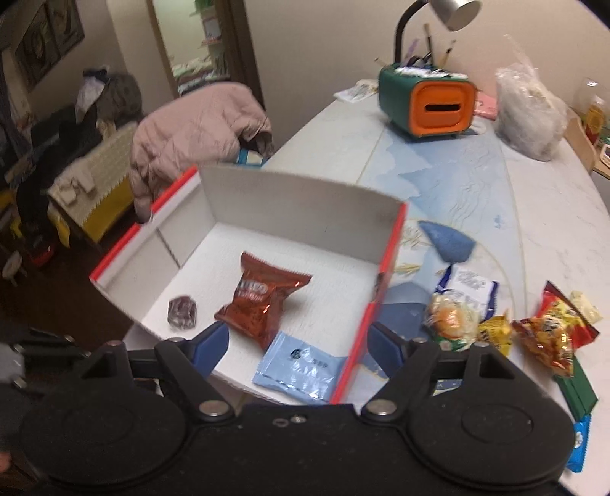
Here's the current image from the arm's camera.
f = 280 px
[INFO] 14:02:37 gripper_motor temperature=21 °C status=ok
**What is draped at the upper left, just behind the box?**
A pink jacket

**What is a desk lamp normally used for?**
It is used to light up a desk or work area.

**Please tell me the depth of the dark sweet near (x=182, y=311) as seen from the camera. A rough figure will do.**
311 millimetres

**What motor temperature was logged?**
The logged gripper motor temperature was 21 °C.

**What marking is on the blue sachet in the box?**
White printed lettering

